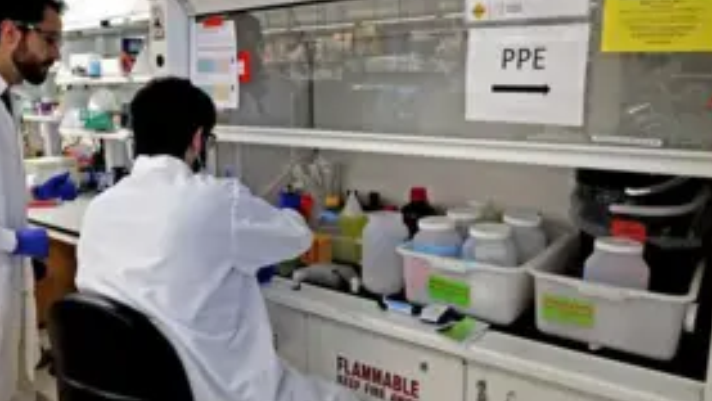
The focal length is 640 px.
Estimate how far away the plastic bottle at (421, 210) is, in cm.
198.3
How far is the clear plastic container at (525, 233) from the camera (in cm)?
169.8
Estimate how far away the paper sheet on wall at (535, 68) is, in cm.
146.3
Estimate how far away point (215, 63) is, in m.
2.033
